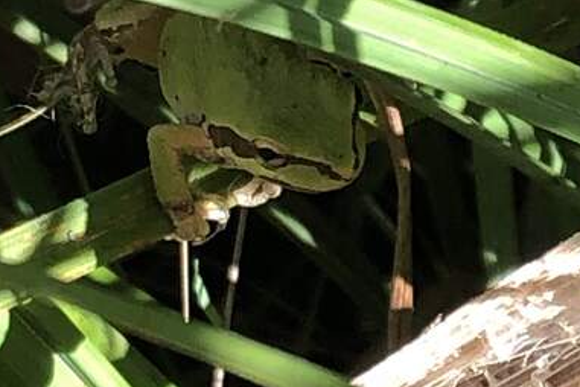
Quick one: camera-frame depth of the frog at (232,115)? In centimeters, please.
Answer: ~26.8 cm
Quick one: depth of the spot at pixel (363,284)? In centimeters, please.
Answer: ~30.8 cm
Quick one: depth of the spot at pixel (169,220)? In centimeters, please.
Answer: ~24.5 cm
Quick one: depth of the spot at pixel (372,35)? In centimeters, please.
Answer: ~20.8 cm
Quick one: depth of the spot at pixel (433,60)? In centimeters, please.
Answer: ~20.9 cm
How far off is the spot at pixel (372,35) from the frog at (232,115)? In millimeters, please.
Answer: ~63 mm
